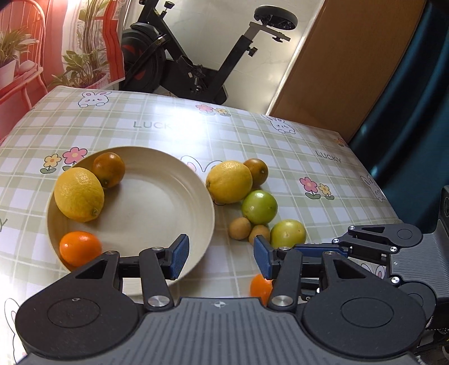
[INFO] true width of the green fruit at (259, 207): 4.3 cm
[INFO] the beige plate camera range: 25.2 cm
[INFO] the green fruit at (259, 207) distance from lens: 24.9 cm
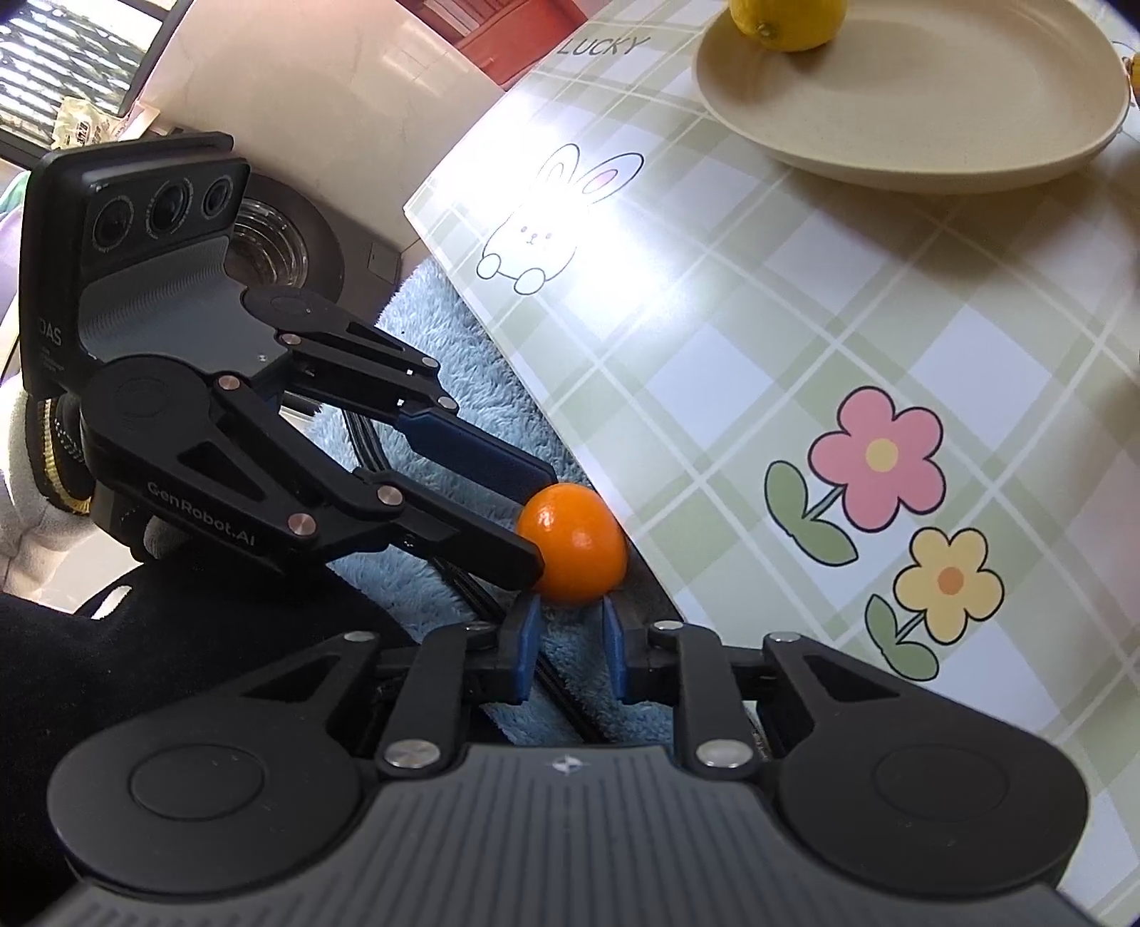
[INFO] the small orange camera range: 16.0 cm
[INFO] the beige plate distance from lens: 13.3 cm
